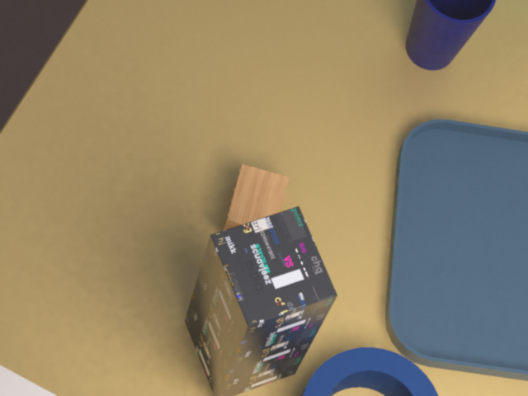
Q: Distance, the box at <258, 302> to the block at <255, 195>?
A: Taking depth into account, the box at <258, 302> and the block at <255, 195> are 0.22 m apart.
Q: Hey, which is nearer the camera, the block at <255, 195> or the box at <258, 302>?
A: Comparing how far the block at <255, 195> and the box at <258, 302> are from the camera, the nearer is the box.
Q: The point at <509, 343> is how far from the camera?
A: The estimated depth of the point at <509, 343> from the camera is 1.36 m.
